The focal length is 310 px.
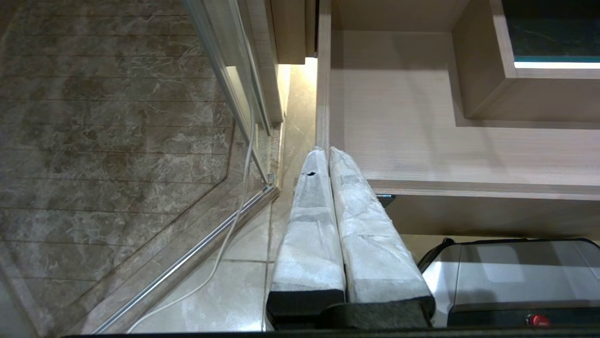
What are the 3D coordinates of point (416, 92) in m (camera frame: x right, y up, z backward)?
(0.201, 0.134, -0.512)

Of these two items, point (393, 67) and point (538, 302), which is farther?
point (393, 67)

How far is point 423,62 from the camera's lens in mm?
531

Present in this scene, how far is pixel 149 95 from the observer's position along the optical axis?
2.632 feet

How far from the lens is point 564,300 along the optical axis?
1.377 ft

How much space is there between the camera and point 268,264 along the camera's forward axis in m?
0.66

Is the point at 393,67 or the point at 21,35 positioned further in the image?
the point at 21,35

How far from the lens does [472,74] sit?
1.532 ft

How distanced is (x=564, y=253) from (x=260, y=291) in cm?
52.3

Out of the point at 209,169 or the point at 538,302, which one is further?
the point at 209,169

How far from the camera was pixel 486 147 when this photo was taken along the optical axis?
0.47 m

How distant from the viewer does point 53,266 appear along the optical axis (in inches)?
25.35

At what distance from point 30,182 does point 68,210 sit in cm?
12.7

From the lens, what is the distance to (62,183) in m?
0.71

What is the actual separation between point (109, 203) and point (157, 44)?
1.524ft

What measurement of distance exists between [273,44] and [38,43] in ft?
2.56

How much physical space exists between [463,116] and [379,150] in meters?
0.15

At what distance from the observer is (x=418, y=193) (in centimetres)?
29.7

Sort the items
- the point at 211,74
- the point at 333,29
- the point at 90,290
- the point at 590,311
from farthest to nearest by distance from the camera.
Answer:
the point at 211,74, the point at 90,290, the point at 333,29, the point at 590,311

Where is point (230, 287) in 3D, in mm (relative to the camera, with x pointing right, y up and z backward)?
(-140, -243, -639)

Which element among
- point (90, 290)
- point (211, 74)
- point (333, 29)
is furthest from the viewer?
point (211, 74)

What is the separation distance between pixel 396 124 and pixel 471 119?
120mm

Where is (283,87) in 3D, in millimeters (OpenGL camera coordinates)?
(-32, 195, -703)
